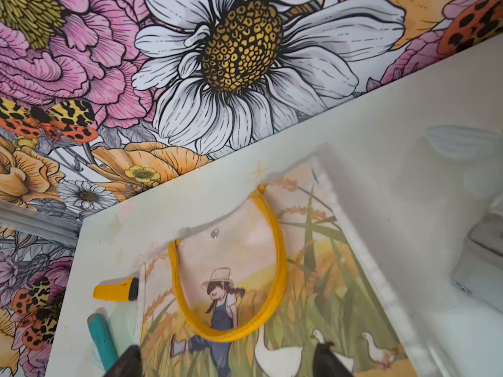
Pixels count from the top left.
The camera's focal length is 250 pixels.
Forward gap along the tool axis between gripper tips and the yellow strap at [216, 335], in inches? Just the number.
4.7
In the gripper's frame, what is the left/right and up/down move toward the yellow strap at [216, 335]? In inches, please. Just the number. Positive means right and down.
(-0.5, 5.6)
